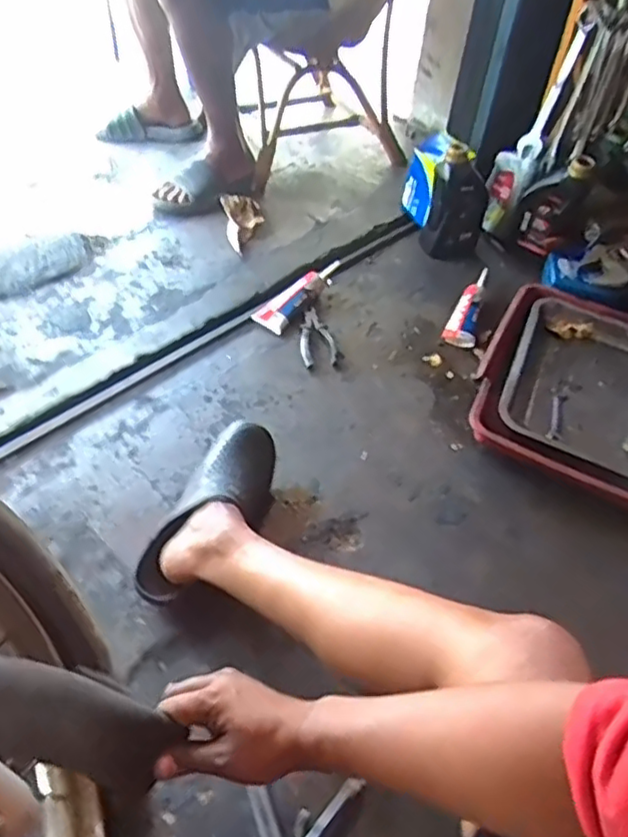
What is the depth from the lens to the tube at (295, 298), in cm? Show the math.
Edges: (260, 326), (340, 261)
Physical size parallel to the image plane ≈ 19.2 cm
Apparent size = √((340 − 260)² + (326 − 261)²) = 103 px
Focal length ≈ 640 px
Distance = focal length × physical size / apparent size = 640 × 19.2 / 103 = 119.3 cm
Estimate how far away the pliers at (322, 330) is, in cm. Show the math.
Edges: (310, 307), (336, 368)
Physical size parallel to the image plane ≈ 11.6 cm
Apparent size = √((336 − 310)² + (368 − 307)²) = 66 px
Distance = focal length × physical size / apparent size = 640 × 11.6 / 66 = 112.5 cm
